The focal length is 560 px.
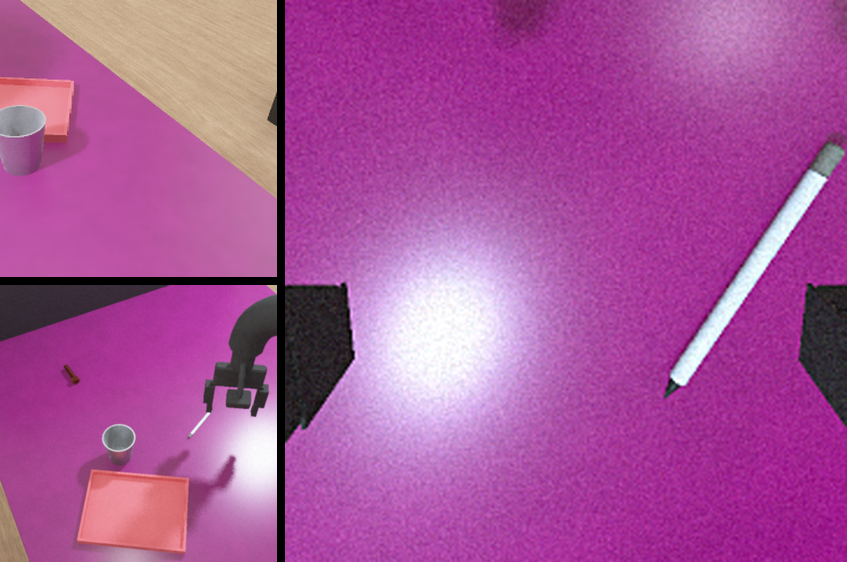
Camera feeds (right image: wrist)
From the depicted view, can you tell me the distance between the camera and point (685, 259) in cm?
23.3

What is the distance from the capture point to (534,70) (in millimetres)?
203

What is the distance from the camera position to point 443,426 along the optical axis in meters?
0.27

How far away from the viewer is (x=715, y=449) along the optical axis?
0.27 meters

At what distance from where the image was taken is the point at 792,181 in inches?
8.60
